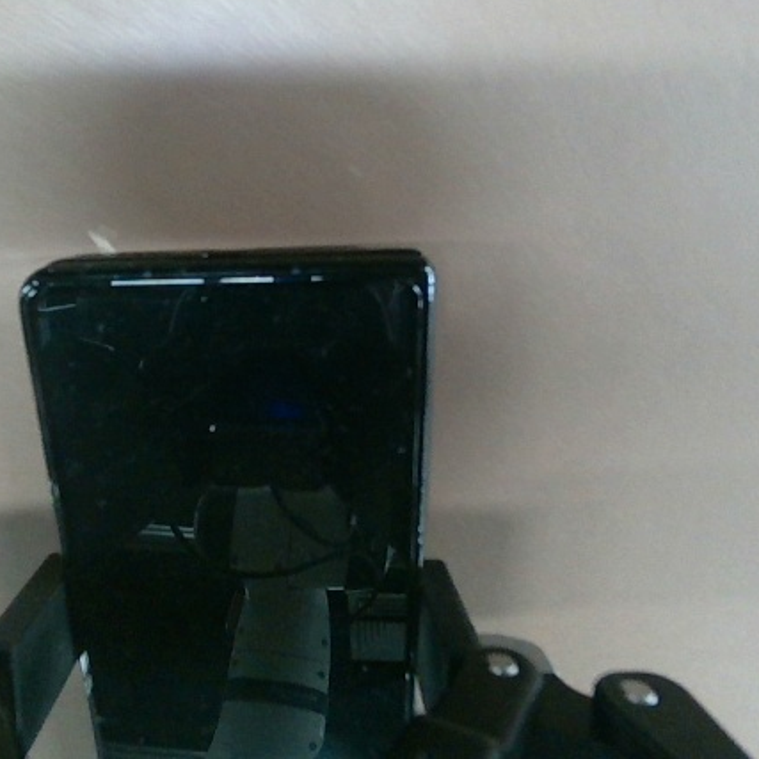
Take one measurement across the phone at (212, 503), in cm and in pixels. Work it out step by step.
Real size ≈ 6.7 cm
Endpoints: (55, 503), (423, 503)
Apparent size = 423 - 55 = 368 px
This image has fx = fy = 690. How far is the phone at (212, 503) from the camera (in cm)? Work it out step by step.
Distance = focal length · real size / apparent size = 690 · 6.7 / 368 = 12.6 cm
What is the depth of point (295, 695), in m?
0.14
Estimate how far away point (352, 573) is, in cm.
12.8
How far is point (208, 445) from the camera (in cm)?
12.1
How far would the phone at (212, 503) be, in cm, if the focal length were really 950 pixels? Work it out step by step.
Distance = focal length · real size / apparent size = 950 · 6.7 / 368 = 17.3 cm
